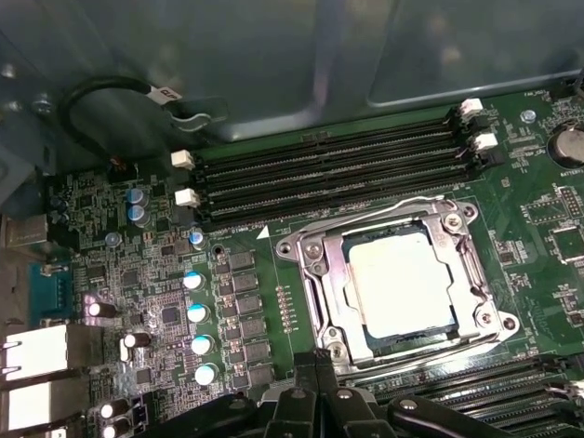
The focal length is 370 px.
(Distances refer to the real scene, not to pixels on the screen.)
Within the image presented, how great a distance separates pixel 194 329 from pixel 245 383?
0.108 feet

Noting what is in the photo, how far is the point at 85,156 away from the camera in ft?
0.59

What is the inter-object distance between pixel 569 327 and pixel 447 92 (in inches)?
5.12

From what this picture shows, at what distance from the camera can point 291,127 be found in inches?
7.83

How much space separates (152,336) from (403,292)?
115 millimetres

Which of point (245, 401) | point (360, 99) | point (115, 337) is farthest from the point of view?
point (360, 99)

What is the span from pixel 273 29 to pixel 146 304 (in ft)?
0.43

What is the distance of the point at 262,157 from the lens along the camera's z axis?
7.49 inches

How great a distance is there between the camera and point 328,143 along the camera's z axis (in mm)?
194

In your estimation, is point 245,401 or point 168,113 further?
point 168,113

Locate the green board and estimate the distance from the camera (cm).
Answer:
[536,211], 18.6 cm

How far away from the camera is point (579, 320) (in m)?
0.17

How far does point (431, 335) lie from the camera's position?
0.16 meters

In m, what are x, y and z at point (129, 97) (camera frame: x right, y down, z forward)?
(-0.066, -0.050, 0.151)

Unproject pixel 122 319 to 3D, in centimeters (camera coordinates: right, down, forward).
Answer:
(-7.8, 4.6, 16.8)

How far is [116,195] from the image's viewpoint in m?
0.19

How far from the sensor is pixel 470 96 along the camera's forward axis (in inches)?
8.00
